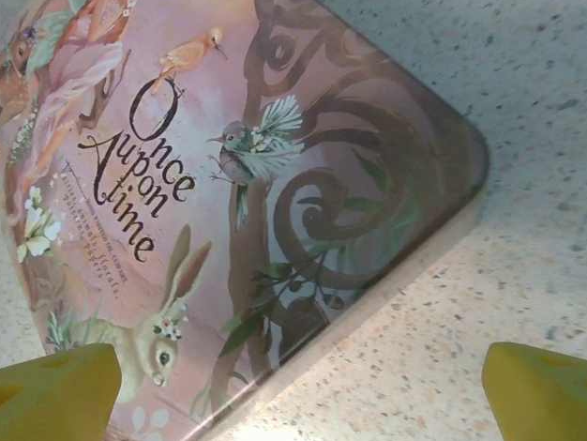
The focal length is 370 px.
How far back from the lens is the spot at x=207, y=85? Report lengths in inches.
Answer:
5.3 inches.
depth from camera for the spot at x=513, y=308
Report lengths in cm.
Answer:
15.4 centimetres.
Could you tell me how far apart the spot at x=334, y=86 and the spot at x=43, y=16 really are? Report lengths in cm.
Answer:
18.0 centimetres.
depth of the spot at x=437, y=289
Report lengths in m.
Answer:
0.169 metres.
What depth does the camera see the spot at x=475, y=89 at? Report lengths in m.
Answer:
0.173 metres.
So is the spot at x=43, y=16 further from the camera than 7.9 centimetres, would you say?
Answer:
Yes.
